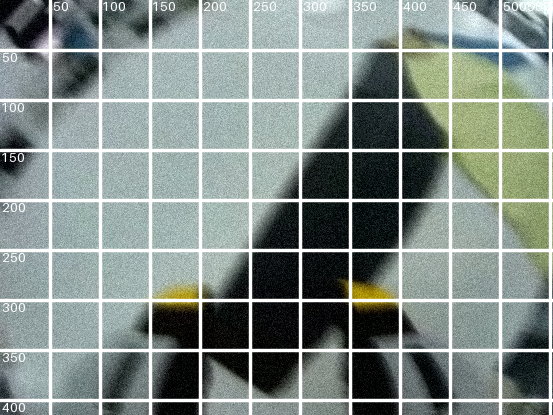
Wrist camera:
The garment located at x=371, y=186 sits 19 cm from the camera.
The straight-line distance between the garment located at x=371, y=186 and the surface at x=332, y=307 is 11 cm.
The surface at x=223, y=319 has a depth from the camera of 17 cm.
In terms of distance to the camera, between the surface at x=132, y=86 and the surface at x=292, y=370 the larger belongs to the surface at x=132, y=86.
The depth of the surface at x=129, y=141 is 30 cm.
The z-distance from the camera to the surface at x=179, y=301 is 9 cm.
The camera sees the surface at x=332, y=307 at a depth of 16 cm.
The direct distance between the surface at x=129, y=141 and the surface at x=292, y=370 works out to 37 cm.
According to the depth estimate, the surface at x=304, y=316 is 16 cm from the camera.
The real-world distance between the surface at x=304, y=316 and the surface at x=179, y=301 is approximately 10 cm.
